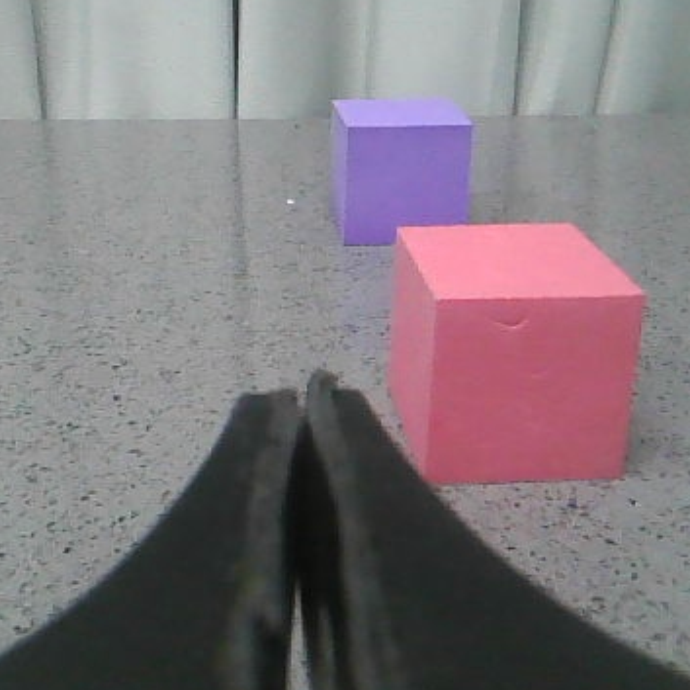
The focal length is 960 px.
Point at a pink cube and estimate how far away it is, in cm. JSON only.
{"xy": [517, 319], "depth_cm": 26.7}
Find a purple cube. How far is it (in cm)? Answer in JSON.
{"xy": [399, 149], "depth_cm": 45.4}
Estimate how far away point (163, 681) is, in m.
0.063
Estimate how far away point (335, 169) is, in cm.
49.6
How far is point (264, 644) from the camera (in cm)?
7.2
